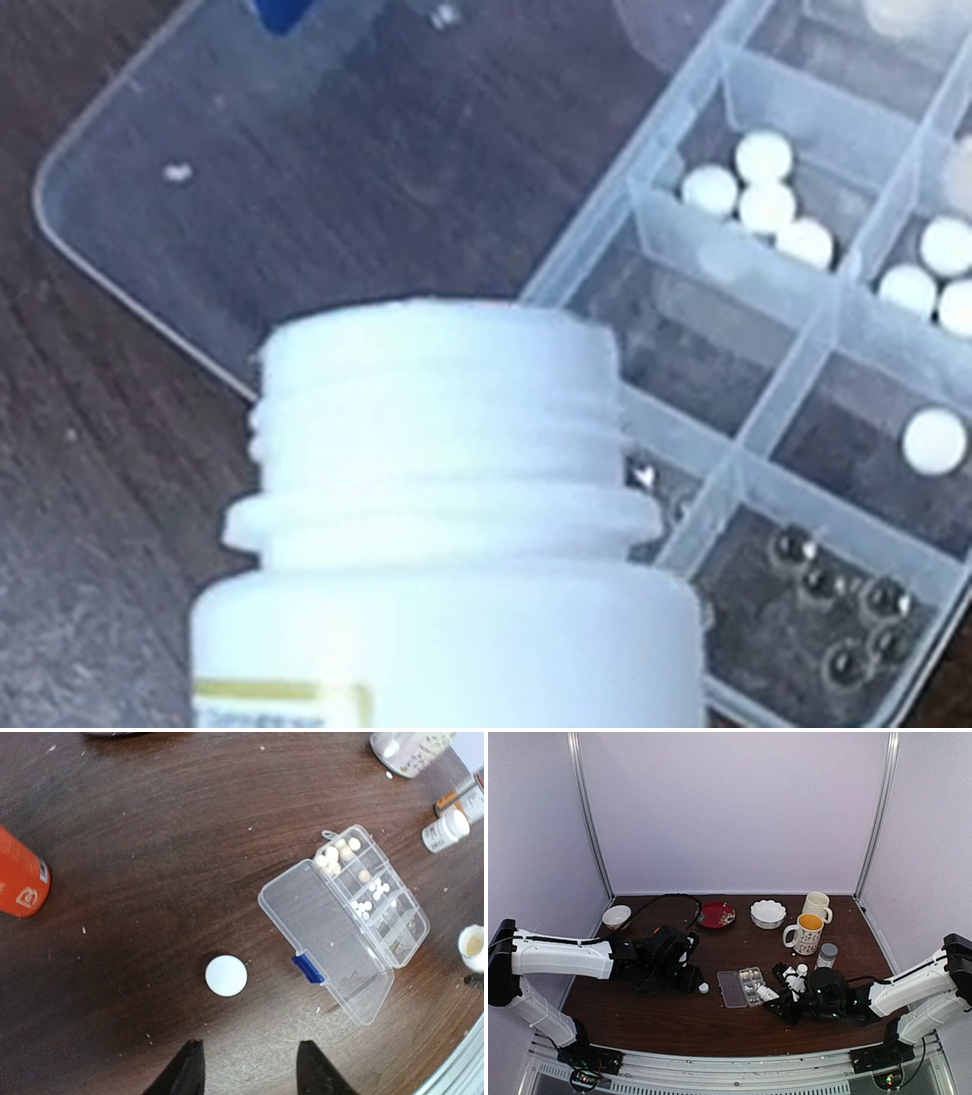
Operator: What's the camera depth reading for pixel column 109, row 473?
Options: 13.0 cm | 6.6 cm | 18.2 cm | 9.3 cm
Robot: 18.2 cm
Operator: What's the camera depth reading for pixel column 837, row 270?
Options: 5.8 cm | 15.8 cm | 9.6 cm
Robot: 15.8 cm
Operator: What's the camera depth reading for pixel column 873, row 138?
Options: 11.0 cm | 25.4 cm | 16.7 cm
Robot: 16.7 cm
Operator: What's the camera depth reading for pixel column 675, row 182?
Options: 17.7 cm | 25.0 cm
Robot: 17.7 cm
